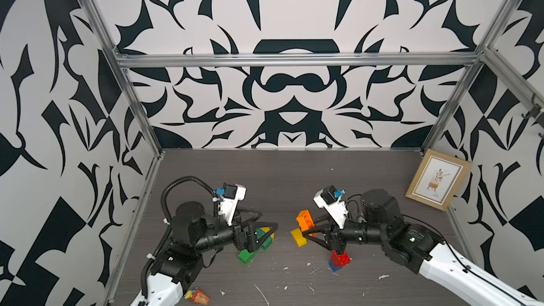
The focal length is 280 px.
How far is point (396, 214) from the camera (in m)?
0.559
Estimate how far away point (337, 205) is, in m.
0.615
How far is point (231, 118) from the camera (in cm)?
113.2
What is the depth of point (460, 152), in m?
1.048
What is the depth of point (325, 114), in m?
1.138
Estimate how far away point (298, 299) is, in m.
0.852
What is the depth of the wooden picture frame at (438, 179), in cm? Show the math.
Edges: (428, 203), (447, 155)
Physical size ≈ 18.7 cm
Size in the image = √((447 - 428)² + (203 - 155)²) = 52 px
Distance = focal length × physical size / size in the image = 280 × 18.7 / 52 = 100.7 cm
